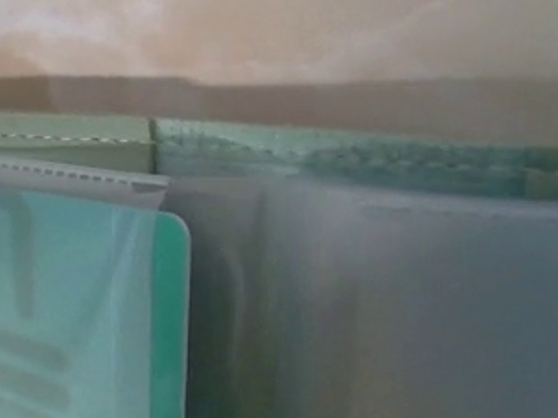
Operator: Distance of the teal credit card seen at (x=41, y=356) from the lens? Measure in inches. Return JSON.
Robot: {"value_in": 4.3}
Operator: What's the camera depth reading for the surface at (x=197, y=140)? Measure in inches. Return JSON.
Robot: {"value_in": 3.8}
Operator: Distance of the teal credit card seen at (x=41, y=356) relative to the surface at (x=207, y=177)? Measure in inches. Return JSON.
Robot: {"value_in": 1.6}
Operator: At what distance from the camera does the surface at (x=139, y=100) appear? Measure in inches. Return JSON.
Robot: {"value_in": 3.9}
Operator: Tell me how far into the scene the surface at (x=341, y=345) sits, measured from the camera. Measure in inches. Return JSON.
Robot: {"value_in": 3.7}
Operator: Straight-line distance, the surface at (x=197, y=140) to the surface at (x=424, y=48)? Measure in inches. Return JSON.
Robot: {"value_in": 1.2}
